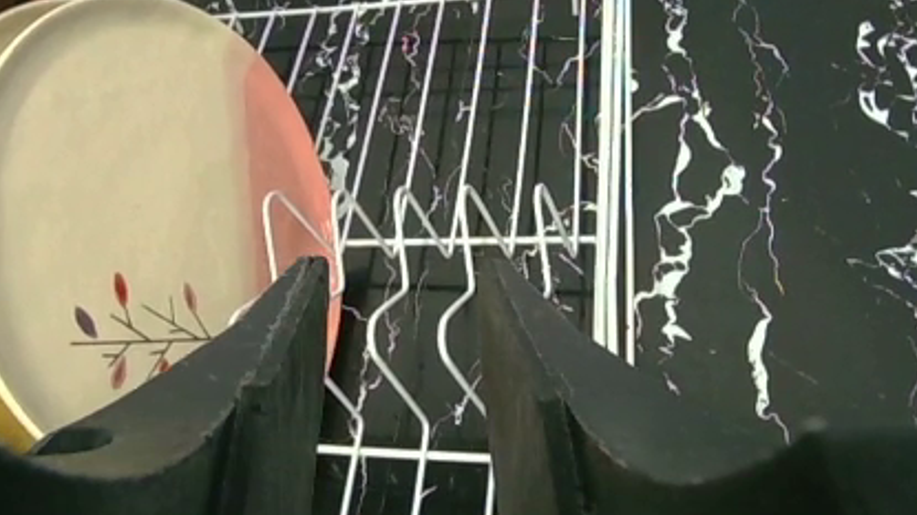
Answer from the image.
Q1. If the wrist turned the camera toward the cream plate at pixel column 129, row 142, would it be turning left or right?
A1. left

Q2. If the robot kept only the left half of the image, would the cream plate at pixel column 129, row 142 still be visible?
A2. yes

